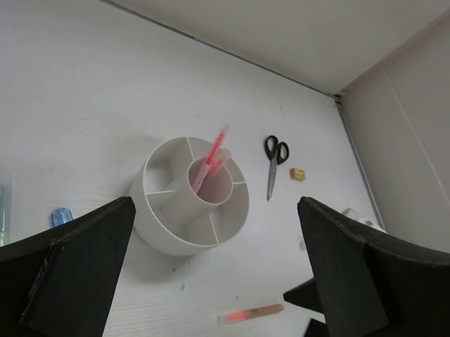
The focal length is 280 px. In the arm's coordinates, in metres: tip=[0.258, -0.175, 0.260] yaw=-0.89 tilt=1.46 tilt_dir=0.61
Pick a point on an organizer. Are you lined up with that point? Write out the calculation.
Organizer: at (181, 222)
Spot straight below the gripper: (114, 277)
Error right in the picture ≈ 0.065 m
Error up in the picture ≈ 0.068 m
Picture right, in the arm's axes = (cos(yaw), sin(yaw)) = (cos(-0.89), sin(-0.89)) = (0.629, -0.777)
Picture up, in the arm's axes = (-sin(yaw), cos(yaw)) = (0.777, 0.629)
Move = error right × picture right + error up × picture up = 0.065 × (0.629, -0.777) + 0.068 × (0.777, 0.629) = (0.094, -0.008) m
New position = tip + move = (0.258, -0.175) + (0.094, -0.008) = (0.352, -0.183) m
Length of the move = √(0.094² + (-0.008)²) = 0.094 m
Lined up (within 0.02 m)? 0.094 ≥ 0.02, so no
